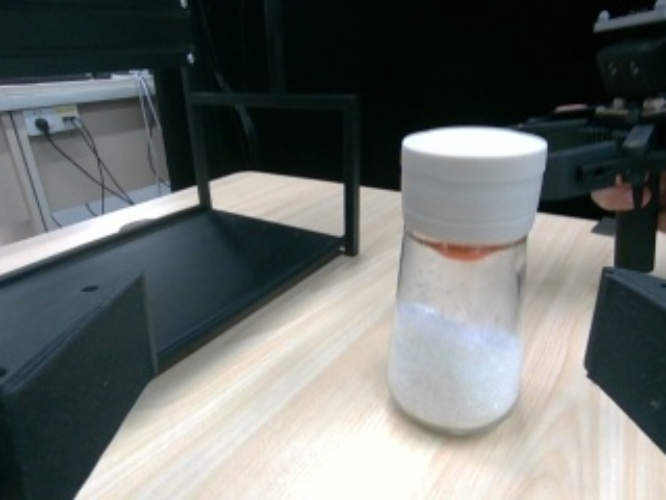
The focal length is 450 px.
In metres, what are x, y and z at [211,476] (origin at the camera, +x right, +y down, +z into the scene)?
(-0.051, 0.094, 0.188)

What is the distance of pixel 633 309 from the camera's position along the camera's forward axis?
8.2cm

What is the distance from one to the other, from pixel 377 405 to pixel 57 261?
0.30 meters

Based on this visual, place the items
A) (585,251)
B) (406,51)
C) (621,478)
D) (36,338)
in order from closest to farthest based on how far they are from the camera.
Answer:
(36,338) < (621,478) < (585,251) < (406,51)

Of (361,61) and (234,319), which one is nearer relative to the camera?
(234,319)

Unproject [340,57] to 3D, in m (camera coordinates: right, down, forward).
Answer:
(0.018, -0.497, 1.167)

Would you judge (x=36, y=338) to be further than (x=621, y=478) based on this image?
No

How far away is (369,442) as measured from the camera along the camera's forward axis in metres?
0.20

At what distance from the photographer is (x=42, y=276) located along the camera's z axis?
0.36 m

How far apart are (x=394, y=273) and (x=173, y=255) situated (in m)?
0.18

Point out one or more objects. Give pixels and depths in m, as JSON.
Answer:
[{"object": "white lid", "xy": [473, 188], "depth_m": 0.154}]

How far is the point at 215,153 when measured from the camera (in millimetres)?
1475

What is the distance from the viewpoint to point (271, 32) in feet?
1.15

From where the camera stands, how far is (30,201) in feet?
4.74

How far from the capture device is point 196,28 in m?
1.28

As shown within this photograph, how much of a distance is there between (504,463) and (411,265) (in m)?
0.09

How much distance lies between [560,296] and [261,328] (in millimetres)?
205

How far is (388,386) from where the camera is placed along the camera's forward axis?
234 millimetres
